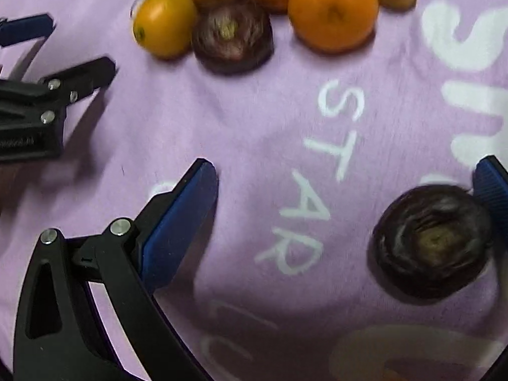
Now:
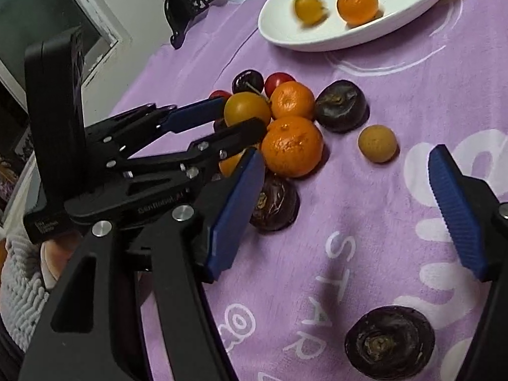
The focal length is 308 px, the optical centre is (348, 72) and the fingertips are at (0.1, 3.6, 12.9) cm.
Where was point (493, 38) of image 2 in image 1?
out of view
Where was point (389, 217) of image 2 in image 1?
[408, 71]
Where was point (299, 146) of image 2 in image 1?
out of view
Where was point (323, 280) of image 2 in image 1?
[315, 146]
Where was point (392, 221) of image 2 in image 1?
[412, 76]
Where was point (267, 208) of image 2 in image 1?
[235, 41]
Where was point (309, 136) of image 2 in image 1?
out of view
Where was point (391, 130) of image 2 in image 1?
out of view
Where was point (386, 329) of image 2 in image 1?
[445, 216]
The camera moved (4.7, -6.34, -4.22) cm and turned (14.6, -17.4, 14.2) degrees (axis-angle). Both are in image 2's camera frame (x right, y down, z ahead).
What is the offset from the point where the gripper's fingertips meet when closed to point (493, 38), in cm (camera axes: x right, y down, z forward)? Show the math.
Same point in image 1: out of view, so can't triangulate
Estimated depth ~ 22.5 cm
Right of the camera ~ 11.6 cm
Down from the camera ~ -2.8 cm
Offset = (right, down, depth) - fingertips = (11.6, -2.8, 22.5) - (0.1, 3.6, 12.9) = (11.5, -6.4, 9.6) cm
Between the fingers? no
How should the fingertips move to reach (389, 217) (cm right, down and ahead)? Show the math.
Same point in image 1: (408, 71)
Lens distortion: large, but it has little effect on this depth
Corrected for the turn = (408, 71) rotated by (-14.6, 17.4, -14.2) degrees = (526, 126)
Parallax in x = 526 - 389 = 137 px
Pixels from centre = 526 - 348 = 178 px
Depth = (focal length * move right - pixels from centre * move ahead) / parallax = (308 * 4.7 - 178 * (-4.22)) / 137 = (1447.6 - (-751.16)) / 137 = 2198.76 / 137 = 16.0 cm
Right of the camera ~ 2.3 cm
Down from the camera ~ 8.2 cm
Offset = (right, down, depth) - fingertips = (2.3, 8.2, 16.0) - (0.1, 3.6, 12.9) = (2.2, 4.6, 3.1) cm
Between the fingers? no
